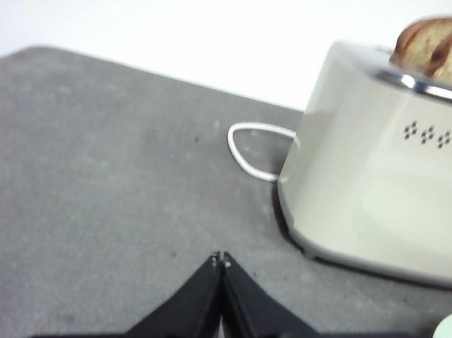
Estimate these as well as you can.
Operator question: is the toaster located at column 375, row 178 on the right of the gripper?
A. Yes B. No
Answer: A
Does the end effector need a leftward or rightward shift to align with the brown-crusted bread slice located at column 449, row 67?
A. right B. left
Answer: A
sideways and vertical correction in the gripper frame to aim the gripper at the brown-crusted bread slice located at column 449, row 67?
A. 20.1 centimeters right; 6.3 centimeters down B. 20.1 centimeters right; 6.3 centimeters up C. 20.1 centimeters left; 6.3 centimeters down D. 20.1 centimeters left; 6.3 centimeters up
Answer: B
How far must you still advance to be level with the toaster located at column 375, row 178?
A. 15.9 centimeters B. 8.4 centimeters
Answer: A
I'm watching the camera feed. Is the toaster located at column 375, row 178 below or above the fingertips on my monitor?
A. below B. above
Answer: B
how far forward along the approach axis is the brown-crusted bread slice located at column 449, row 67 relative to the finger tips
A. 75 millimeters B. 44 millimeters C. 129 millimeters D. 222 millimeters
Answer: D
